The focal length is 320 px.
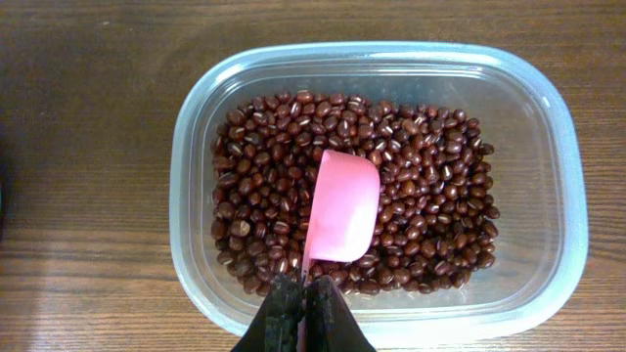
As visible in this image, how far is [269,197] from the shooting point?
0.472 ft

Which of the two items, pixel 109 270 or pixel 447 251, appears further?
pixel 109 270

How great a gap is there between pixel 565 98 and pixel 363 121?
0.509 ft

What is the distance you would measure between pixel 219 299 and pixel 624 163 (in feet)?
0.835

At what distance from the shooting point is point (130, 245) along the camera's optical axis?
19.1cm

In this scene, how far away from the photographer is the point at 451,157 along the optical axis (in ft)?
0.527

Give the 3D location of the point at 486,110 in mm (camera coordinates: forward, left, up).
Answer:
(154, -86, 32)

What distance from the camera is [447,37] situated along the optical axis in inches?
8.40

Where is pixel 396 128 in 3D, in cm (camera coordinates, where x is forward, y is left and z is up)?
(15.7, -4.3, 2.3)

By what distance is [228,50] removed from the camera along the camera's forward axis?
0.211 metres

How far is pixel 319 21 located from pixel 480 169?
5.53 inches

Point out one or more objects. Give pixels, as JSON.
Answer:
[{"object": "pink spoon", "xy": [341, 204]}]

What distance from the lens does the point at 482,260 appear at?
15.2 cm

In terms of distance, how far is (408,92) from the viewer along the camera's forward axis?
153 millimetres

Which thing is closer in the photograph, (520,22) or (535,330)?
(535,330)

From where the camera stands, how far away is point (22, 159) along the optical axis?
19.9 cm

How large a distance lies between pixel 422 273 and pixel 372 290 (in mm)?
26

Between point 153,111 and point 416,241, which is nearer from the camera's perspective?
point 416,241
